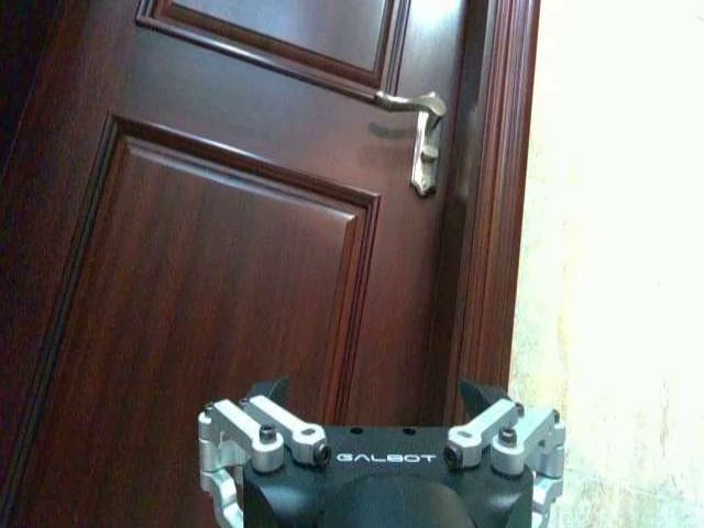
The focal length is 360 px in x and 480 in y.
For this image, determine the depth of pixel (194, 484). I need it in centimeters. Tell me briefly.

Measured from the camera, pixel (194, 484) is 51.6cm away.

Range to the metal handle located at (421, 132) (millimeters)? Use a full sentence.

The distance between the lens and the metal handle located at (421, 132) is 628mm.

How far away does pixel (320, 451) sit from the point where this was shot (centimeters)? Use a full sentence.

From where the picture was taken, pixel (320, 451) is about 12.3cm away.

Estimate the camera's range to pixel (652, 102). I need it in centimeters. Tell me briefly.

The distance from the camera to pixel (652, 102) is 58.8cm.

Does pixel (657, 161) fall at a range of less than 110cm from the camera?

Yes.

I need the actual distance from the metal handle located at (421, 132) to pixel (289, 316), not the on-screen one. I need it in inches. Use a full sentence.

The segment joining the metal handle located at (421, 132) and pixel (289, 316) has a length of 12.9in.

